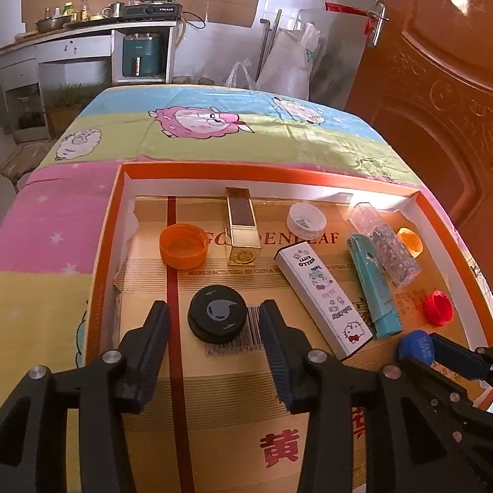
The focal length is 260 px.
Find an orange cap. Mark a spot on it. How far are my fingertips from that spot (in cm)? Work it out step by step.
Where the fingertips would meet: pixel (216, 307), depth: about 13.1 cm
Orange cap: pixel (182, 243), depth: about 15.8 cm
Forward = object depth - fingertip depth = 15.8 - 13.1 = 2.7 cm
Right of the fingertips: about -2.1 cm
Down from the fingertips: about -3.3 cm
Total distance = sqrt(forward^2 + right^2 + down^2) = sqrt(2.7^2 + (-2.1)^2 + (-3.3)^2) = 4.8 cm
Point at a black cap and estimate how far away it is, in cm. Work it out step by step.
Position in the image: (217, 311)
Edge pixels: (212, 343), (222, 285)
Apparent span = sqrt((222 - 212)^2 + (343 - 285)^2) = 59 px
True span: about 3.0 cm
Depth = focal length * true span / apparent span = 260 * 3.0 / 59 = 13.2 cm
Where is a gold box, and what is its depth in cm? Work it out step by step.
Position in the image: (241, 224)
Edge pixels: (226, 227), (256, 225)
Apparent span = sqrt((256 - 226)^2 + (227 - 225)^2) = 30 px
True span: about 1.9 cm
Depth = focal length * true span / apparent span = 260 * 1.9 / 30 = 16.5 cm
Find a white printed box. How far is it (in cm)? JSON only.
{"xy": [341, 325], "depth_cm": 12.5}
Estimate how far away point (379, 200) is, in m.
0.219
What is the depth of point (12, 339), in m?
0.108
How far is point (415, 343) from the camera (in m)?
0.121
